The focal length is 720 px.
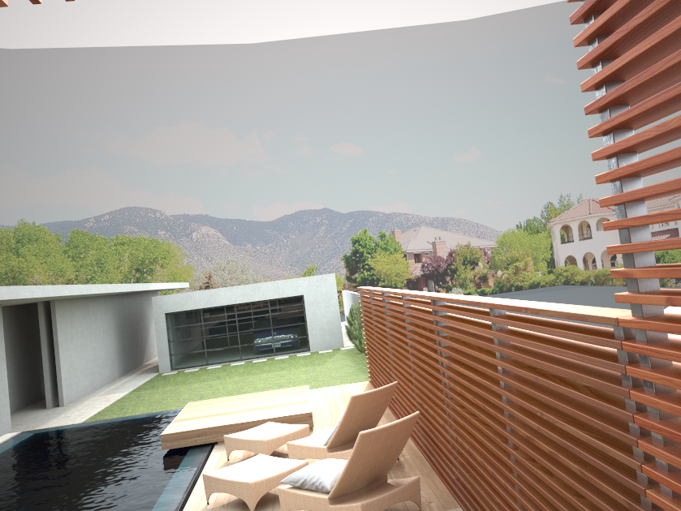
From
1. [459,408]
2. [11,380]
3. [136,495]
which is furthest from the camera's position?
[11,380]

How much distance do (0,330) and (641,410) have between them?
55.1ft

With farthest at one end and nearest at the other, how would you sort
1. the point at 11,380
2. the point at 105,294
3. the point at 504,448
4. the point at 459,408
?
the point at 105,294 → the point at 11,380 → the point at 459,408 → the point at 504,448

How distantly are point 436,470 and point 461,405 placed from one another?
1.64 meters

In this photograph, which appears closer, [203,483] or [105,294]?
[203,483]

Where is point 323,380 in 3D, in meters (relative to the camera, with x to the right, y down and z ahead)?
(-0.43, 3.21, 18.77)

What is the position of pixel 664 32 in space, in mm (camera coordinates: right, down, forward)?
(919, -631, 1971)

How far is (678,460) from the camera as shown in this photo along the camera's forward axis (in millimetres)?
2270

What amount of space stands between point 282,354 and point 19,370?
9.13 m

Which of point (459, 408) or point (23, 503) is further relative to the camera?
point (23, 503)

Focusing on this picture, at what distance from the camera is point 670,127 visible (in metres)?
2.01

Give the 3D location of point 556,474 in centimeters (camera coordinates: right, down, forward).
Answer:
(103, 104, 347)

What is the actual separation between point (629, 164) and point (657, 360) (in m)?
0.68

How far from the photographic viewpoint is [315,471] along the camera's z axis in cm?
611

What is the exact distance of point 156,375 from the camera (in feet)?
85.2

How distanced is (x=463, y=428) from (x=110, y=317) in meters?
23.0

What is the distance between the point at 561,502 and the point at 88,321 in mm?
22260

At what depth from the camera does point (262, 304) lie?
27159 millimetres

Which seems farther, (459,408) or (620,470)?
(459,408)

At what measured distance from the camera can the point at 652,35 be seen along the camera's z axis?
80.1 inches

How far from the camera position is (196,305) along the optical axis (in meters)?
26.9

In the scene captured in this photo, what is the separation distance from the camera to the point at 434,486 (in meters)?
6.68

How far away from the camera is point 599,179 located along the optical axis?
8.30 ft
